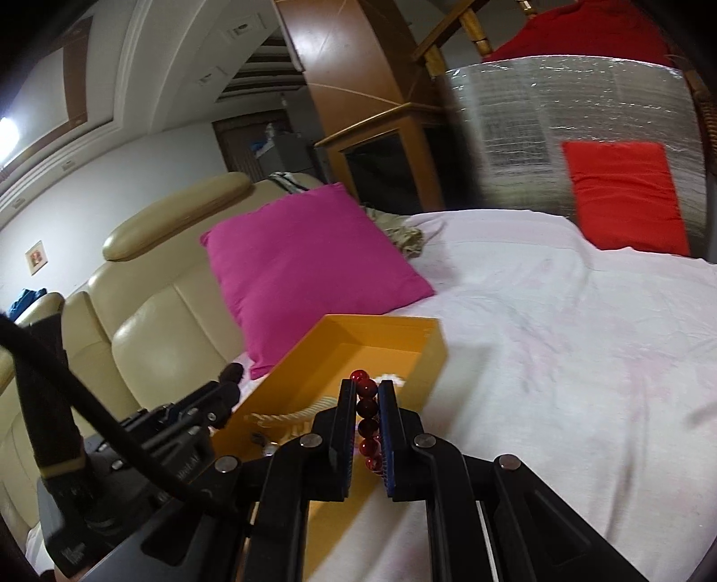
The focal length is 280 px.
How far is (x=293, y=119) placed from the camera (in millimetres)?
4186

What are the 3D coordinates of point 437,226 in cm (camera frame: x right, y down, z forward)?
(18.6, -22.0, 64.4)

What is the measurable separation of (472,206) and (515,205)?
0.17 metres

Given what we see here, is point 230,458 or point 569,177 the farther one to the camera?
point 569,177

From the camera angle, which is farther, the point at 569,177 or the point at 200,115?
the point at 200,115

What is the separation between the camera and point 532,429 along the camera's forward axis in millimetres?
221

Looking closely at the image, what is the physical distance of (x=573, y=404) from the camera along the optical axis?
0.727ft

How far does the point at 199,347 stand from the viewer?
0.49m

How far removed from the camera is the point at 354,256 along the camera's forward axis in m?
0.51

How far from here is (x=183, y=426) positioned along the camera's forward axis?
0.425 feet

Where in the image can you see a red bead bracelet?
[366,408]

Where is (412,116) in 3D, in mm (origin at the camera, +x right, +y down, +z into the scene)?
(160, -635, 702)

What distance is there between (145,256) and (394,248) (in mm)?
638

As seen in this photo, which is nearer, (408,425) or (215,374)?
(408,425)

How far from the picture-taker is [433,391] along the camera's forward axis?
1.024 feet

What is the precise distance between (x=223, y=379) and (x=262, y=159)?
4763mm

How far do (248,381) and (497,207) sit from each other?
1014 millimetres

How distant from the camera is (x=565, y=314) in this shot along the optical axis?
0.33 m
